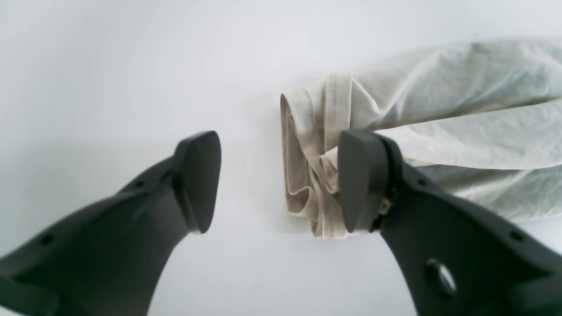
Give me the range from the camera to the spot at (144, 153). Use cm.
About 17.4 cm.
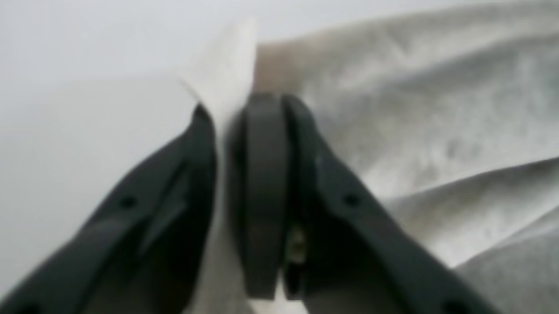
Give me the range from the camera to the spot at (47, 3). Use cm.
About 15.5 cm.
